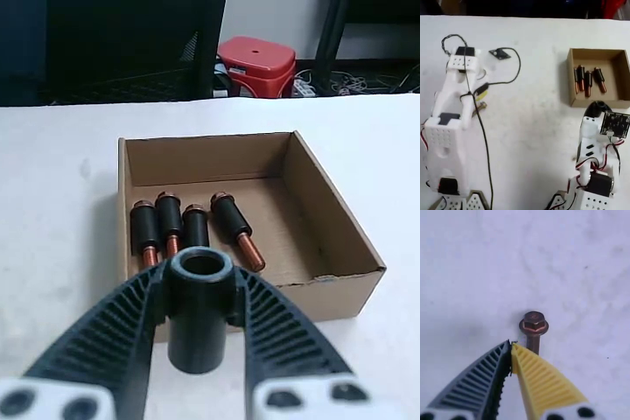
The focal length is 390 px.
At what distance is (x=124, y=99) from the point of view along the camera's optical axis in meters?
0.695

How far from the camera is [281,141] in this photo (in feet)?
1.093

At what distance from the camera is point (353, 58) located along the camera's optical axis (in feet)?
7.255

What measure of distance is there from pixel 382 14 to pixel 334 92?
0.424m

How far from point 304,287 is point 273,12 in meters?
1.989

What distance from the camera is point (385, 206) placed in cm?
34.7

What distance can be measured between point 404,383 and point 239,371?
0.318 feet

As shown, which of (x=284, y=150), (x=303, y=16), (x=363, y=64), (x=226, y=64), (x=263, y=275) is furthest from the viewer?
(x=363, y=64)

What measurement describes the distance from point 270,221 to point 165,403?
159 mm

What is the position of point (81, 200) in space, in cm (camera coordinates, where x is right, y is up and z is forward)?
(-10.6, 0.8, 32.8)

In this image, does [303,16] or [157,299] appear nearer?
[157,299]

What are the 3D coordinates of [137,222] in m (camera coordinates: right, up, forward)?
(-0.053, -0.009, 0.290)

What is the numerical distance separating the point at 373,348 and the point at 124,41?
54.5cm

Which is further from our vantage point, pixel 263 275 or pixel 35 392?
pixel 263 275

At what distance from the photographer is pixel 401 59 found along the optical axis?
226.6 centimetres

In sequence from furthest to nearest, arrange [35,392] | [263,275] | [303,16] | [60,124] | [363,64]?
[363,64]
[303,16]
[60,124]
[263,275]
[35,392]

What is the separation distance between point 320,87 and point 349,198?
76.97 inches

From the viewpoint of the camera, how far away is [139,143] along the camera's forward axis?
0.311 meters

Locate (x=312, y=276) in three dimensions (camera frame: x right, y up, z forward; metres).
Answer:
(0.073, -0.048, 0.280)

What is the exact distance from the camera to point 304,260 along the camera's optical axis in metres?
0.290

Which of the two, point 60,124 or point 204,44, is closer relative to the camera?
point 60,124

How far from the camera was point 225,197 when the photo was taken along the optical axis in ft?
1.014

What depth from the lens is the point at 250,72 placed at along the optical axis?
1338 millimetres
